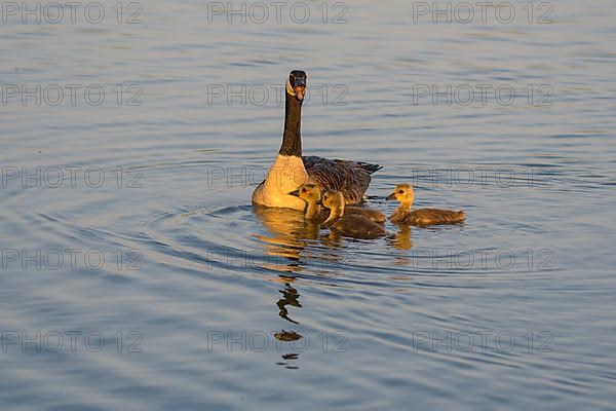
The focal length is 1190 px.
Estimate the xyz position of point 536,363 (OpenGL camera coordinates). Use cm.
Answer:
(165, -114, -862)

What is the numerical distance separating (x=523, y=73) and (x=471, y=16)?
540 cm

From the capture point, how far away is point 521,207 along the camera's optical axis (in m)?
13.5

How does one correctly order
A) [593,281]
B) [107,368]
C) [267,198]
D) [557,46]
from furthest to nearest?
[557,46], [267,198], [593,281], [107,368]

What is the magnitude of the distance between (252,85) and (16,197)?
6.41 m

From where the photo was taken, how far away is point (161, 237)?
1201 cm

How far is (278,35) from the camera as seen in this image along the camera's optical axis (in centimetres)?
2305

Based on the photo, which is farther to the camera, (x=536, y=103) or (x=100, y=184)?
(x=536, y=103)

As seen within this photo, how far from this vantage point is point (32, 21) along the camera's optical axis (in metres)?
23.4

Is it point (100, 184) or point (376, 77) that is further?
point (376, 77)

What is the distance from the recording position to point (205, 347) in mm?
8922

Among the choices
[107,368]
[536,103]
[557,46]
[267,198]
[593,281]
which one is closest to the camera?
[107,368]

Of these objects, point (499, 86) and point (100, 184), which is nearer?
point (100, 184)

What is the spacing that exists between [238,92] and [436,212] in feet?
21.6

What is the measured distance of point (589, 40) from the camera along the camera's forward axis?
23.5 metres

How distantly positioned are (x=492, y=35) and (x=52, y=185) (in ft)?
39.7

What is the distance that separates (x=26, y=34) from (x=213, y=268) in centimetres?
1239

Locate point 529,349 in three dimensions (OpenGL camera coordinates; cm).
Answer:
(165, -108, -891)

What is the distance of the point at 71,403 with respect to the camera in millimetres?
7836

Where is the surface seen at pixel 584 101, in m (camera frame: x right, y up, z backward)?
(4.36, 1.64, -18.80)

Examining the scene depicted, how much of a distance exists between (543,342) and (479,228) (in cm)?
368

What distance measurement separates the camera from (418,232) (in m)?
12.6

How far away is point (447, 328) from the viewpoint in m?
9.37
